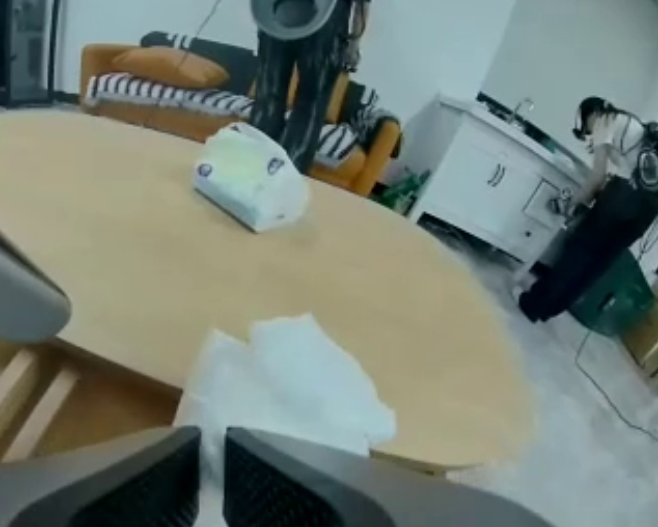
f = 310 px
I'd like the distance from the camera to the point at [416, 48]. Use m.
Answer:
1.832 metres.
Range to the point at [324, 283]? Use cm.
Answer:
Somewhere near 34.8 centimetres.
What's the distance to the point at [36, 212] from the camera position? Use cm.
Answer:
It's roughly 23.0 centimetres from the lens.
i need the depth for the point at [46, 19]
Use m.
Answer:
Roughly 1.316 metres from the viewpoint.
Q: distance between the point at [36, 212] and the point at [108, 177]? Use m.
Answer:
Around 0.125 metres.
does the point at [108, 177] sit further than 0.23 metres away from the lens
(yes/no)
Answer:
yes
